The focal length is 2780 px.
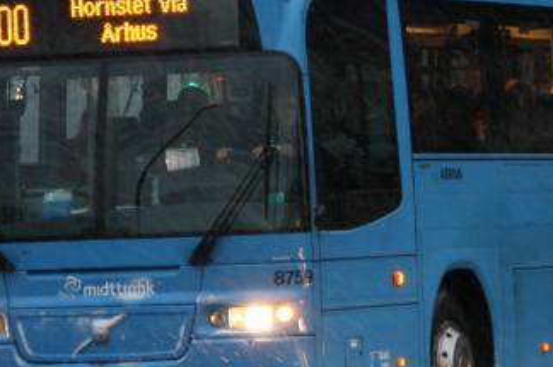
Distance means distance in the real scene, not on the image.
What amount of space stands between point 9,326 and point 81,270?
2.07 ft

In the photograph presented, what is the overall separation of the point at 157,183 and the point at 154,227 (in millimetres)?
282

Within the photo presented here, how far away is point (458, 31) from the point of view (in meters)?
19.3

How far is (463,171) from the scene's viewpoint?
62.6 feet

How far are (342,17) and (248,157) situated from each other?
130cm

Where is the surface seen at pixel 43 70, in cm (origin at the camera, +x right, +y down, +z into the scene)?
(-150, -72, 1788)

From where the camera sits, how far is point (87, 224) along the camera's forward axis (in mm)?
17570

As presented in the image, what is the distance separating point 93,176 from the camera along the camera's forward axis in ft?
57.6

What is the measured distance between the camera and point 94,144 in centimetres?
1755

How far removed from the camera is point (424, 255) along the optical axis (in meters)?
18.5

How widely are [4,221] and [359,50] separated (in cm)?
254

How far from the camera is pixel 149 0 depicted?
17.8 meters

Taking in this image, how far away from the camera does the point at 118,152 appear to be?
1751 cm

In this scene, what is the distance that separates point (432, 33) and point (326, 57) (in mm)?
1490

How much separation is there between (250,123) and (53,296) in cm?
170

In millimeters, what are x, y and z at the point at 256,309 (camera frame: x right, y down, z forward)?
(-122, 784, 17258)

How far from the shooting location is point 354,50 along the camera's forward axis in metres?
18.0

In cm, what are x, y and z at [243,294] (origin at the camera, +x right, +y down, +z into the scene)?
(-21, 69, 1724)
